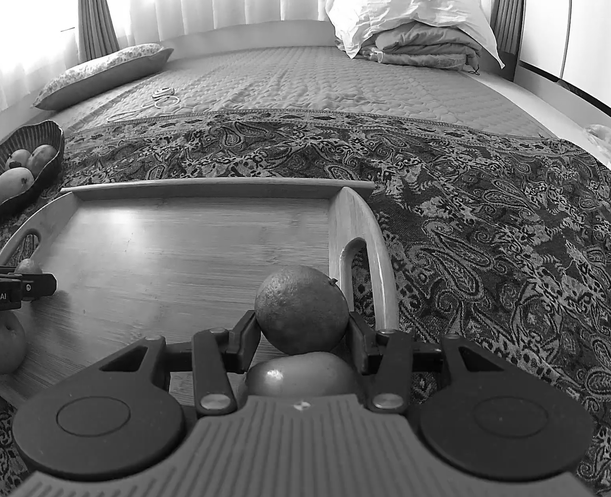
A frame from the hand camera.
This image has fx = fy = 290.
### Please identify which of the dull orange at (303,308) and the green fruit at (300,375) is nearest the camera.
green fruit

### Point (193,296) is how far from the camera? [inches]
7.8

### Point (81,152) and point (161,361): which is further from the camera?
point (81,152)

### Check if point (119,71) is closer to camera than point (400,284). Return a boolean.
False

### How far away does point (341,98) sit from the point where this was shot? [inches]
21.3

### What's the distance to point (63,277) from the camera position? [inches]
8.1

